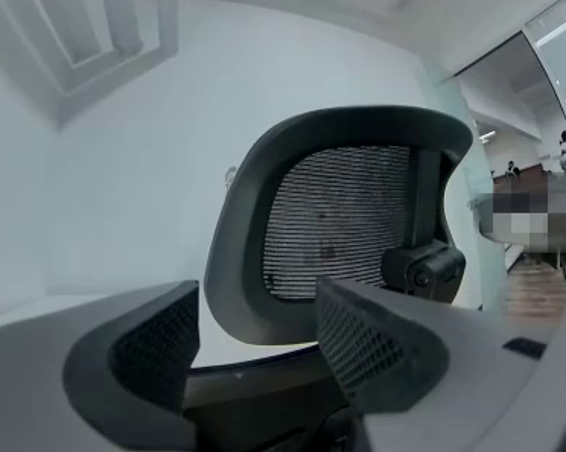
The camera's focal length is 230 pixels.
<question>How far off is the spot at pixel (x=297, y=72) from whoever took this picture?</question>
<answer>43.8 inches.</answer>
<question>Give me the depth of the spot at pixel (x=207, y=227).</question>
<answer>35.7 inches.</answer>
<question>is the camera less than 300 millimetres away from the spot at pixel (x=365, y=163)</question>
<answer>Yes.</answer>
